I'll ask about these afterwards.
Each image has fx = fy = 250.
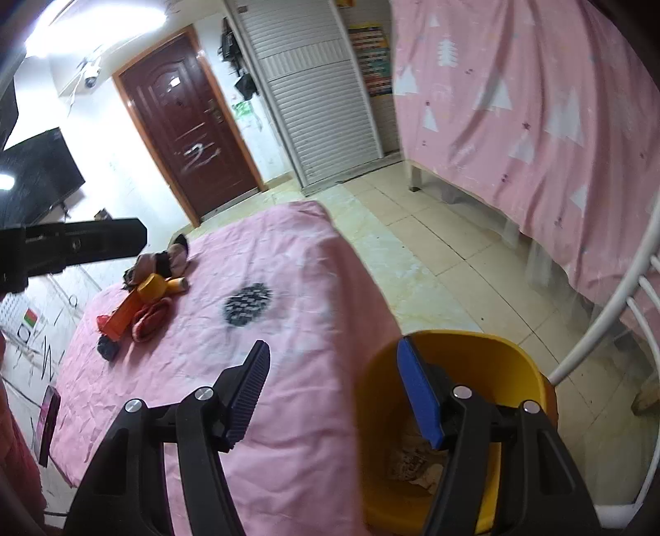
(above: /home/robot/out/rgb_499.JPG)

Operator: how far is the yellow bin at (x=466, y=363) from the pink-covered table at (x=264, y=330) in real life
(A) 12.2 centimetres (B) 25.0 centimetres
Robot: B
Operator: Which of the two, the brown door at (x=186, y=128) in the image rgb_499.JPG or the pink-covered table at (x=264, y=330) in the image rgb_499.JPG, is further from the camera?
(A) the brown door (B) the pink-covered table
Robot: A
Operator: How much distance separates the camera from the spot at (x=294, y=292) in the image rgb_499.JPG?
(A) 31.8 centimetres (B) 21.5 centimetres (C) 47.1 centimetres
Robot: B
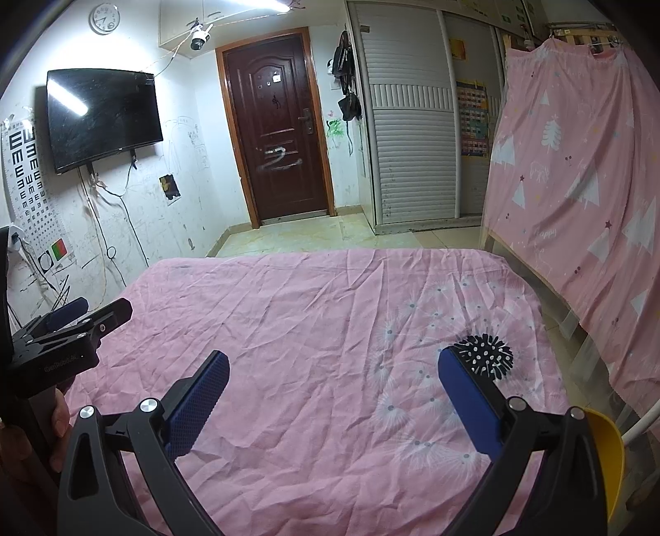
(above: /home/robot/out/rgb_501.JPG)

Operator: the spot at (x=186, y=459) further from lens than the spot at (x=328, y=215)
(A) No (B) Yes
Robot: A
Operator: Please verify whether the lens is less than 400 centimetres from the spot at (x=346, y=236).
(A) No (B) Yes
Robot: B
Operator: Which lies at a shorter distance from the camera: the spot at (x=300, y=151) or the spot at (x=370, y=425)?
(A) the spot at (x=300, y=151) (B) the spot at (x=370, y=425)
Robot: B
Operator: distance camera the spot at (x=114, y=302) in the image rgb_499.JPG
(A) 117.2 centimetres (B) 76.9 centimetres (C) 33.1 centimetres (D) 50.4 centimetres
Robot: C
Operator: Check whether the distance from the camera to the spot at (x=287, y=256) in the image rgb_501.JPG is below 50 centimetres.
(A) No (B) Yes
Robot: B
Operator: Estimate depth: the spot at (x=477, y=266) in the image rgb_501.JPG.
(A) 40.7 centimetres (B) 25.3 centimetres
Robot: B
